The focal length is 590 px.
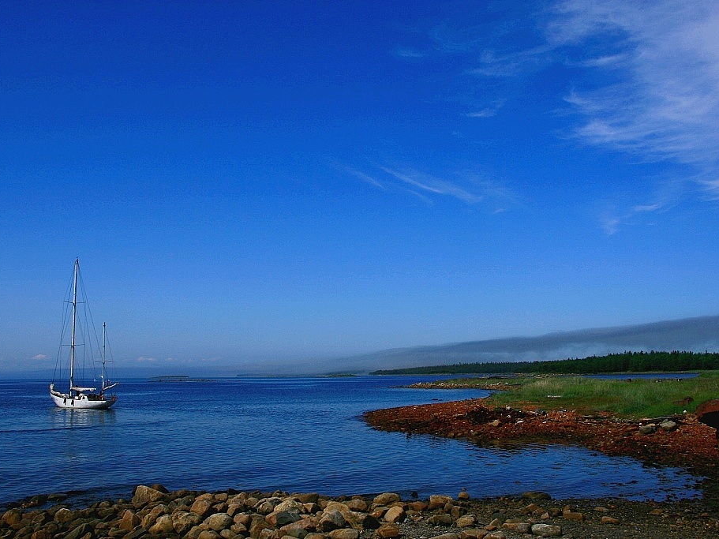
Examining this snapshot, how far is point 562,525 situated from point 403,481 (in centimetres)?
846

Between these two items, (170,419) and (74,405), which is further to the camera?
(74,405)

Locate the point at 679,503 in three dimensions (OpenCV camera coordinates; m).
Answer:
(8.64, 6.34, 15.74)

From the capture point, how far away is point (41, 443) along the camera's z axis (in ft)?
124

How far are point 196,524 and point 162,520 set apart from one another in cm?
89

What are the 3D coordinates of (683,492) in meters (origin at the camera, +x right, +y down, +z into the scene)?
(9.54, 6.60, 17.19)

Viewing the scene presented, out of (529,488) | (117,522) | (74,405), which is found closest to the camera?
(117,522)

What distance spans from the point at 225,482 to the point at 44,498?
6155 millimetres

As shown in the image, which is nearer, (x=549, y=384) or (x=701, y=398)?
(x=701, y=398)

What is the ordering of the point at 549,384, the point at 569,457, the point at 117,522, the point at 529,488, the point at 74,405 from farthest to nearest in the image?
the point at 74,405 > the point at 549,384 > the point at 569,457 > the point at 529,488 > the point at 117,522

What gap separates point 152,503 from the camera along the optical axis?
706 inches

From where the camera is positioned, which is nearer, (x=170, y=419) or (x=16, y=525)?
(x=16, y=525)

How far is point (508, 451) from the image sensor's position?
27561mm

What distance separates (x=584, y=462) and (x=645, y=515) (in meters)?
9.15

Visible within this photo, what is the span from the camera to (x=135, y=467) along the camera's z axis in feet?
89.5

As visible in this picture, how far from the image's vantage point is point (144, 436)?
41222mm

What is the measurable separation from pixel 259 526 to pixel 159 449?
69.5ft

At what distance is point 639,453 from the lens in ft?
79.8

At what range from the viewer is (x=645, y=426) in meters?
28.6

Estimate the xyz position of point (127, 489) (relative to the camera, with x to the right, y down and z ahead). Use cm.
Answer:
(-861, 819, 2192)

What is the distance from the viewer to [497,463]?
24297mm

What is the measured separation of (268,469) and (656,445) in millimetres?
16903

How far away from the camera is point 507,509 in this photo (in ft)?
52.9
